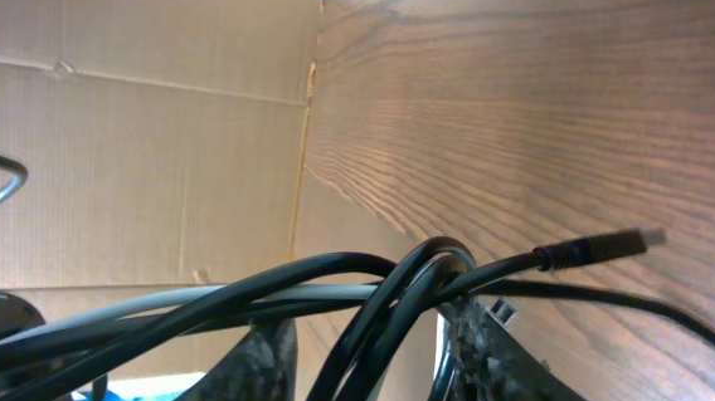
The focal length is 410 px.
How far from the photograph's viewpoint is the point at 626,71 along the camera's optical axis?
22.1cm

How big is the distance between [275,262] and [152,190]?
275mm

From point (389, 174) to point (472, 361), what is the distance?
0.402 metres

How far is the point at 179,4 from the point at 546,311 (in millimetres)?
742

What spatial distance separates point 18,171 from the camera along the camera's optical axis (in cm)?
68.3

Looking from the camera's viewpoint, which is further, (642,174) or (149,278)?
(149,278)

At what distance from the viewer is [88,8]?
66.2 centimetres

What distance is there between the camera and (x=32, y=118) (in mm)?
673

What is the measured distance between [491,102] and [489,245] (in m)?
0.114

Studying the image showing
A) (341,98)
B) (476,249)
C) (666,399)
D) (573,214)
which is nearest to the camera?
(666,399)

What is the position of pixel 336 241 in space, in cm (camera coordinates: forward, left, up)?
(63.0, 3.1, -6.3)

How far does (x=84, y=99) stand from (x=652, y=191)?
2.622 feet

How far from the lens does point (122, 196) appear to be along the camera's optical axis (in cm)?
74.1

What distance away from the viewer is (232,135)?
0.778m

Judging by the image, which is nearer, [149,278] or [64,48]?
[64,48]

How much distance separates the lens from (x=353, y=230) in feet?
1.882

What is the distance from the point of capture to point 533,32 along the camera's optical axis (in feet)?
0.937

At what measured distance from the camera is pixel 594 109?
23.8cm

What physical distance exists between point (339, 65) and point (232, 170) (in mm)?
294

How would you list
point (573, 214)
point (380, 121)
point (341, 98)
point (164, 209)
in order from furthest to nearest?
point (164, 209)
point (341, 98)
point (380, 121)
point (573, 214)

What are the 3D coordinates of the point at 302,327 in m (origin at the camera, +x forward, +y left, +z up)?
(0.764, 0.101, -0.236)

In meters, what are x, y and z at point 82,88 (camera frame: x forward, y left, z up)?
(0.685, 0.463, 0.189)

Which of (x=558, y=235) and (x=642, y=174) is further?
(x=558, y=235)
